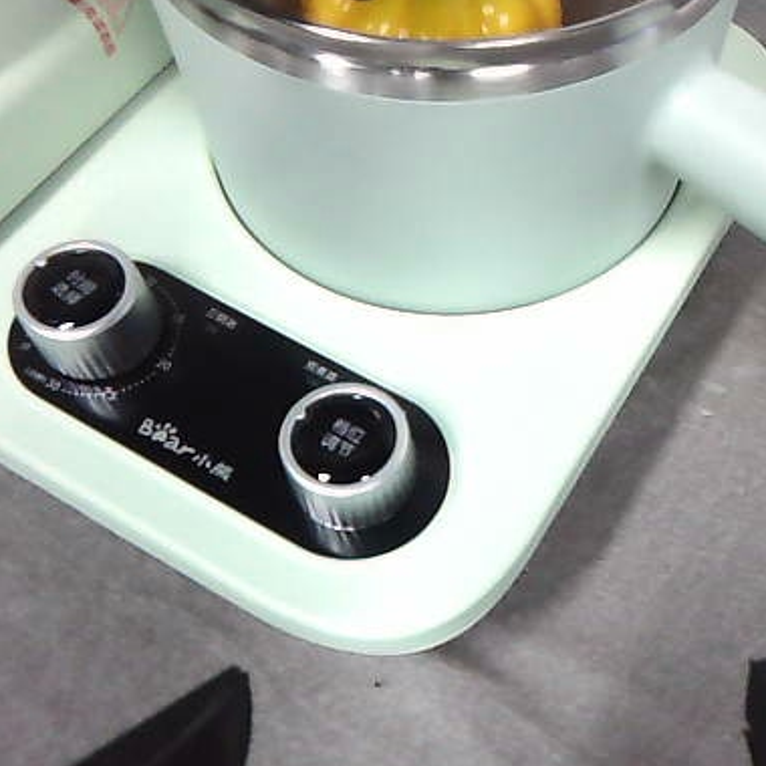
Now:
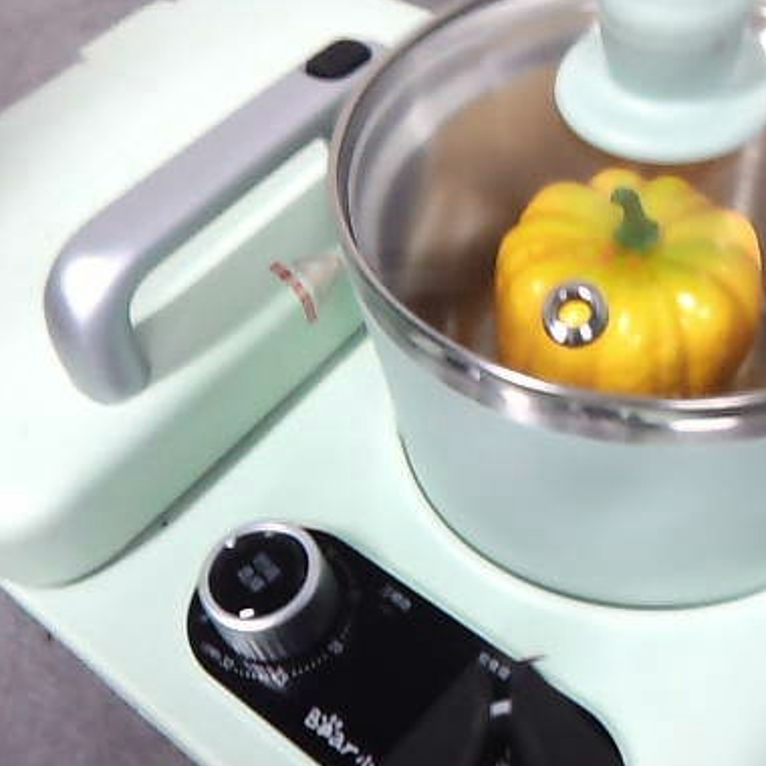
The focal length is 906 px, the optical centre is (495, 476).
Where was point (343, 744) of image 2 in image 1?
[179, 446]
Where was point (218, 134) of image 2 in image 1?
out of view
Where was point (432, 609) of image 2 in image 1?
[258, 327]
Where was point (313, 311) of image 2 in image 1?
[110, 40]
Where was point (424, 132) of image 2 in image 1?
out of view
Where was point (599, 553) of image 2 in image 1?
[412, 247]
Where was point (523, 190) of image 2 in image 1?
out of view
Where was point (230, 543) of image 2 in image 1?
[41, 263]
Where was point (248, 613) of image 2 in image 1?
[69, 326]
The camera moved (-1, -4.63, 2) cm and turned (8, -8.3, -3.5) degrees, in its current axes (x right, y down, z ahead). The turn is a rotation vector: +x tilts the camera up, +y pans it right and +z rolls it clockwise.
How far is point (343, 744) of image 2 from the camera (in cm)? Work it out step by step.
Same point in image 1: (179, 446)
Lens distortion: small
With the camera's turn undone = (179, 446) rotated by (-8, 8.3, 3.5) degrees = (318, 557)
Disparity in y = 557 - 744 = -187 px
Pixels from centre = 557 - 476 = 81 px
Depth = (focal length * move down - pixels from centre * move ahead) / disparity = (906 * (-4.63) - 81 * 2) / (-187) = (-4194.78 - 162) / (-187) = -4356.78 / (-187) = 23.3 cm
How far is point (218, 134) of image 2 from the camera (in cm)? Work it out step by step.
Same point in image 1: out of view, so can't triangulate
Depth by eye ≈ 25.9 cm
